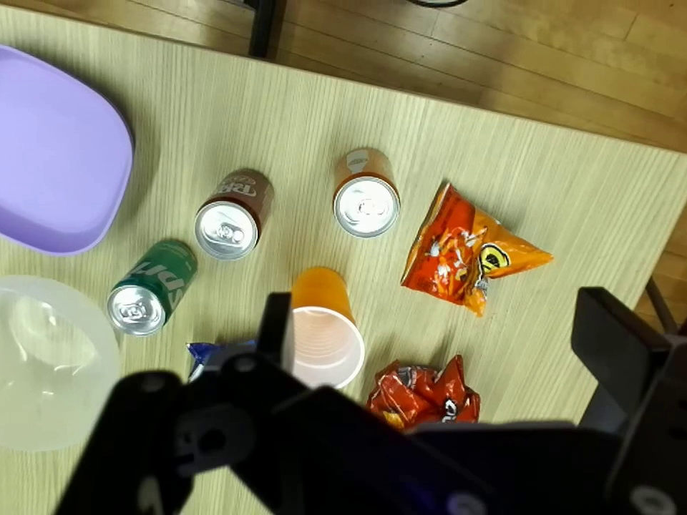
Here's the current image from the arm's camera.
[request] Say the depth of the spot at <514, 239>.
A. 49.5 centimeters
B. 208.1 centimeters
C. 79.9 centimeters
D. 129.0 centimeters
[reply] A. 49.5 centimeters
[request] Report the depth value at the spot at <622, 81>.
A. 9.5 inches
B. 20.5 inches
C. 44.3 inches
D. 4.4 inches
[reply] C. 44.3 inches
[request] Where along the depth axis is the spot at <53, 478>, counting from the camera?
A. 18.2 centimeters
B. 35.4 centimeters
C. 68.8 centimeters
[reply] C. 68.8 centimeters
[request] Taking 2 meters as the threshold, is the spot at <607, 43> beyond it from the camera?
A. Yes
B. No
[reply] B. No
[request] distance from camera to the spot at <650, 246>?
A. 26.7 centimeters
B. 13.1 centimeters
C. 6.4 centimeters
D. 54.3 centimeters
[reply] D. 54.3 centimeters
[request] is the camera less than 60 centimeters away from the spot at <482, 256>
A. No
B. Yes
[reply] B. Yes
